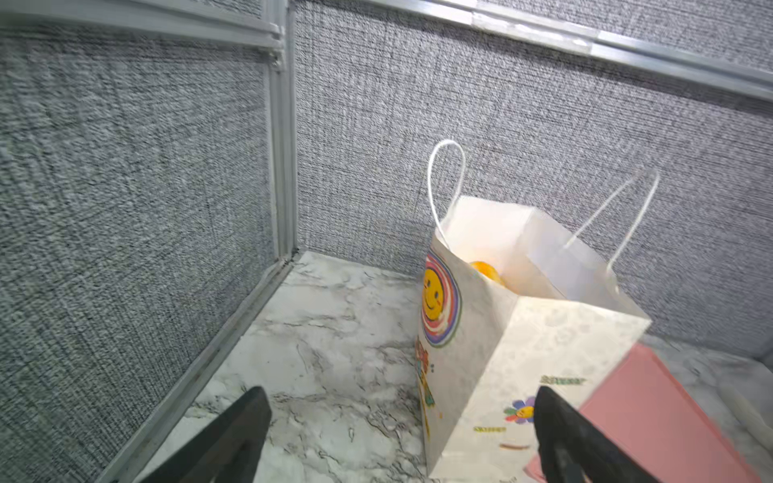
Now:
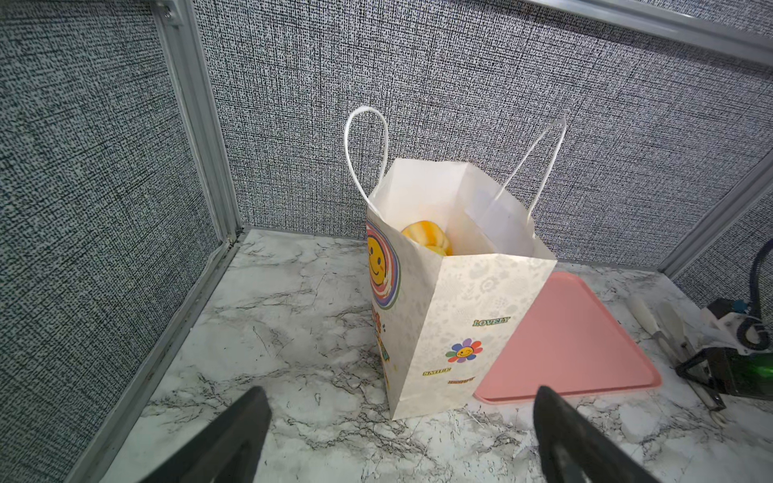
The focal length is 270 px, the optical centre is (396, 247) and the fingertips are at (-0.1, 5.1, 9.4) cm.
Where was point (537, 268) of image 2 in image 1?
[626, 326]
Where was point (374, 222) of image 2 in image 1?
[438, 254]
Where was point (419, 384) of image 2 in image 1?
[467, 440]
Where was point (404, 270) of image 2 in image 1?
[466, 307]
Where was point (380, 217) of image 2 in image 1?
[447, 248]
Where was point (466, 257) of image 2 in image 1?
[545, 301]
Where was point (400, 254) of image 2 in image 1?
[464, 289]
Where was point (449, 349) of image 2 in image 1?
[509, 405]
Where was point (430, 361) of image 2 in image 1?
[485, 415]
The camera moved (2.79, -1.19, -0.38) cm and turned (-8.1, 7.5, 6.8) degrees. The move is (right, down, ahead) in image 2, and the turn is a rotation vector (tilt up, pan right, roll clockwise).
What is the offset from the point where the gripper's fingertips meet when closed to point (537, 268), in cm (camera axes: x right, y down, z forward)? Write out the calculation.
Same point in image 1: (626, 326)
Lens distortion: small
Without the rotation = (626, 326) rotated by (8.1, -7.5, -6.8) degrees = (571, 258)
Shift in x = 571 - 537 = 34 px
Pixels from centre = 571 - 396 = 175 px
Depth = (focal length × move right - pixels from centre × move ahead) / shift = (270 × 2.79 - 175 × (-0.38)) / 34 = (753.3 - (-66.5)) / 34 = 819.8 / 34 = 24.1 cm
Right of the camera ≈ 12.6 cm
Down from the camera ≈ 1.7 cm
From the fingertips = (right, down, depth) - fingertips = (12.6, 1.7, 24.1) - (-0.1, 5.1, 9.4) = (12.7, -3.4, 14.7) cm
Would the fingertips close on that exact spot? no
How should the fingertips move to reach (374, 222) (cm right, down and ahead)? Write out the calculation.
Same point in image 1: (438, 254)
Lens distortion: small
Without the rotation = (438, 254) rotated by (8.1, -7.5, -6.8) degrees = (401, 213)
Shift in x = 401 - 374 = 27 px
Pixels from centre = 401 - 396 = 5 px
Depth = (focal length × move right - pixels from centre × move ahead) / shift = (270 × 2.79 - 5 × (-0.38)) / 27 = (753.3 - (-1.9)) / 27 = 755.2 / 27 = 28.0 cm
Right of the camera ≈ -2.2 cm
Down from the camera ≈ -2.4 cm
From the fingertips = (right, down, depth) - fingertips = (-2.2, -2.4, 28.0) - (-0.1, 5.1, 9.4) = (-2.1, -7.5, 18.6) cm
Would the fingertips close on that exact spot? no
